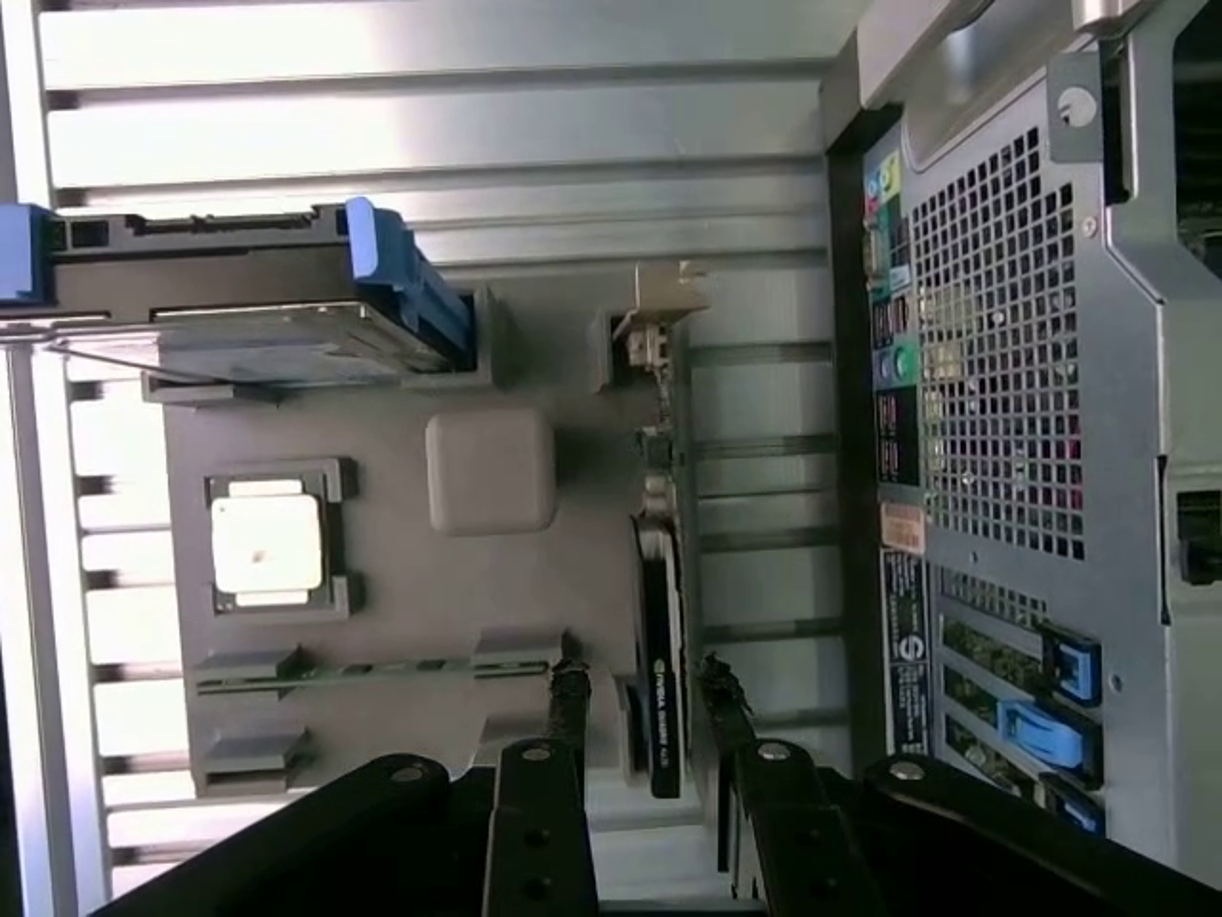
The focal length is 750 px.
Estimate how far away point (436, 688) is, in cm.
31.2
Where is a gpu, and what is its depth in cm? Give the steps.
Position in the image: (659, 650)
Endpoints: (654, 514), (666, 796)
Apparent span = √((666 - 654)² + (796 - 514)²) = 282 px
Physical span ≈ 9.3 cm
Distance = focal length × physical span / apparent span = 750 × 9.3 / 282 = 24.7 cm
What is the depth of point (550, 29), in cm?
31.2
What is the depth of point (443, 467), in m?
0.173
